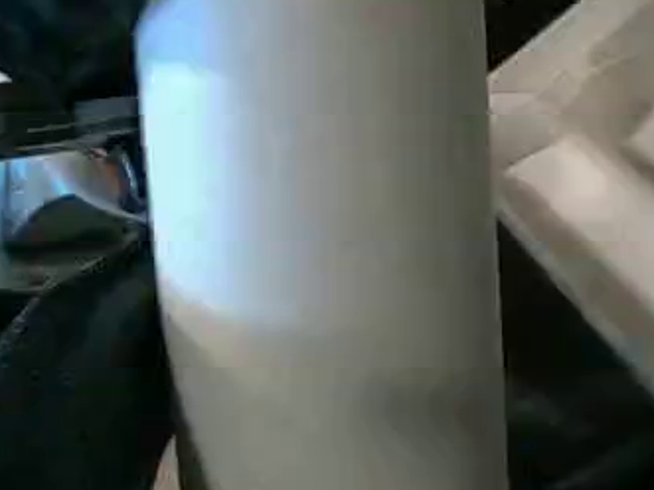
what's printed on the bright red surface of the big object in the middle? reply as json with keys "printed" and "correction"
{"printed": null, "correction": "the big object in the middle is white or greyish, not bright red, and no printing can be seen on it"}
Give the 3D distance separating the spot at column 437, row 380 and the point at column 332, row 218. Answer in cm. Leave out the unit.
1.8
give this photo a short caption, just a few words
blurry close-up of a pale cylinder
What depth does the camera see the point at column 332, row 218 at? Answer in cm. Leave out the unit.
6.8
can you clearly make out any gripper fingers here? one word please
no
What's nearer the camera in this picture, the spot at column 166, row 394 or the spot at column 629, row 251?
spot at column 166, row 394
